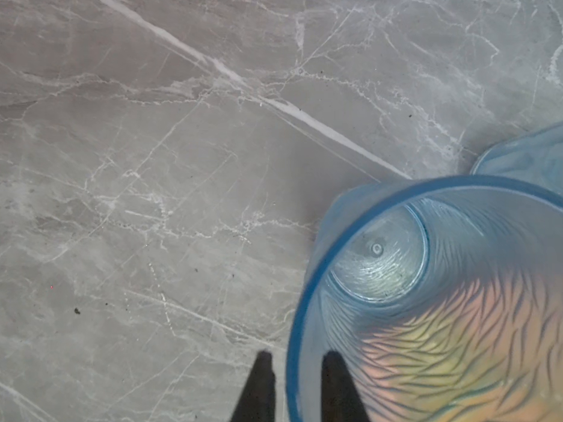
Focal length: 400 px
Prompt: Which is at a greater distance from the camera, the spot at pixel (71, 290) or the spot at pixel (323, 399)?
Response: the spot at pixel (71, 290)

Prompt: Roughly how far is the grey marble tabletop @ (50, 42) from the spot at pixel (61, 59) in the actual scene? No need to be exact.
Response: 1 cm

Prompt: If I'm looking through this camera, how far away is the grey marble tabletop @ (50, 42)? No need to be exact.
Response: 23 cm

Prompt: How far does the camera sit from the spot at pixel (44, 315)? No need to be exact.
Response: 25 cm

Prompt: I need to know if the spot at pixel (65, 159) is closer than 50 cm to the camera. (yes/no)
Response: yes

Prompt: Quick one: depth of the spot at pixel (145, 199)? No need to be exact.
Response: 24 cm

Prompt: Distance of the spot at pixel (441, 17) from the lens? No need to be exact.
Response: 21 cm

